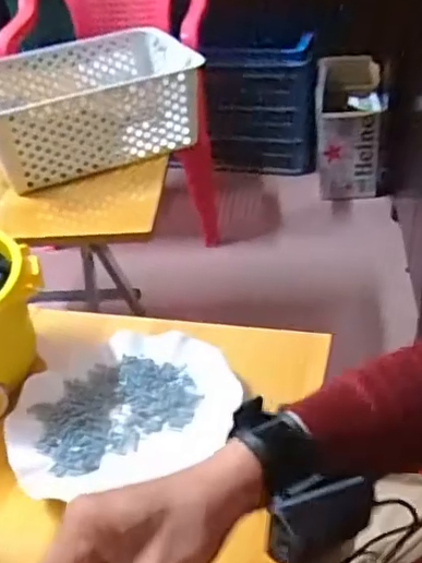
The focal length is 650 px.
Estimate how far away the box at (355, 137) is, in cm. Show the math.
Opposite edges: (350, 54), (350, 200)
Physical size ~ 39.0 cm
Apparent size = 200 - 54 = 146 px
Depth = focal length * physical size / apparent size = 650 * 39.0 / 146 = 173.6 cm
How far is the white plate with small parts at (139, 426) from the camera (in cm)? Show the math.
Opposite edges: (8, 463), (231, 367)
Physical size ~ 20.2 cm
Apparent size = sqrt((231 - 8)**2 + (463 - 367)**2) = 243 px
Depth = focal length * physical size / apparent size = 650 * 20.2 / 243 = 54.0 cm
